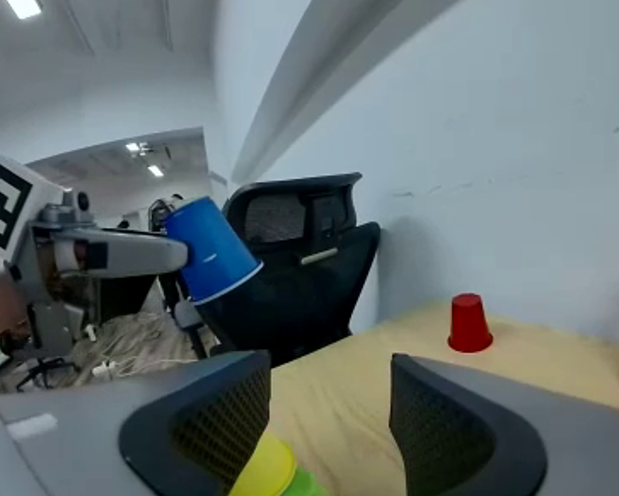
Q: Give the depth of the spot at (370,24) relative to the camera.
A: 0.510 metres
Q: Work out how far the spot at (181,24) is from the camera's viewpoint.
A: 1.910 metres
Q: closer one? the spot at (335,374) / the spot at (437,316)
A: the spot at (335,374)
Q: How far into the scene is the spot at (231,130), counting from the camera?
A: 1.853 metres
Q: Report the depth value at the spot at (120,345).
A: 2.406 metres
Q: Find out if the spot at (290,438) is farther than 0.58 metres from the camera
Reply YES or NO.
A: NO
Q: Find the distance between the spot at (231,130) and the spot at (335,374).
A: 1.948 metres
